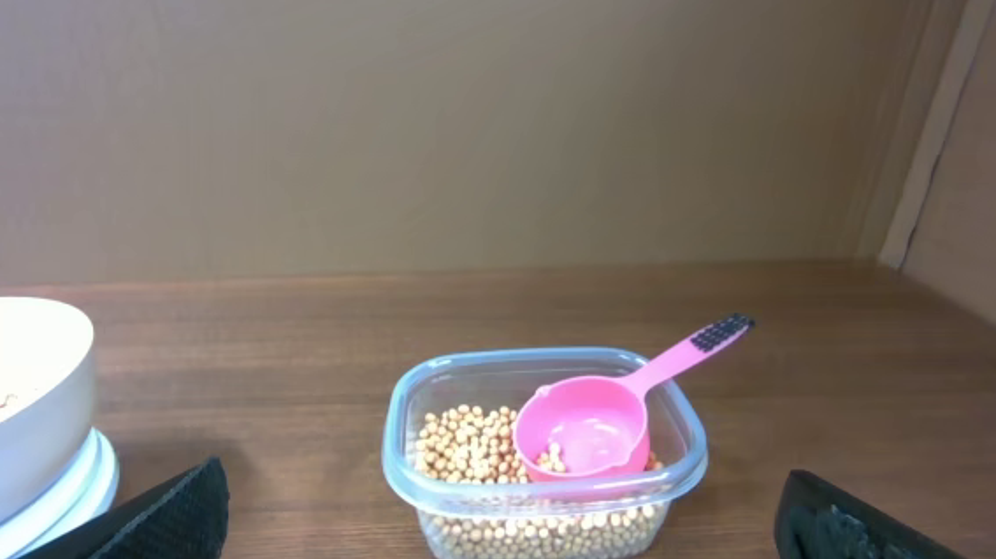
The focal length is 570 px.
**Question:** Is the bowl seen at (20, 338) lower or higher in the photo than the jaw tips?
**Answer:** higher

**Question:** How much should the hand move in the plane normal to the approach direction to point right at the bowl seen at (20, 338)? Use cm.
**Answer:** 29.0 cm left, 9.6 cm down

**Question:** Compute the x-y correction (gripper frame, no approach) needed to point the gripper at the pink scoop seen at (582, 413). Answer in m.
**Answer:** 0.045 m right, 0.136 m down

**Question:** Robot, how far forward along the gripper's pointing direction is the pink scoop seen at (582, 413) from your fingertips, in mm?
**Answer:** 202 mm

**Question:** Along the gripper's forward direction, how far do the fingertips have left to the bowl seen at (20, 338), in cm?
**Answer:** 22.0 cm

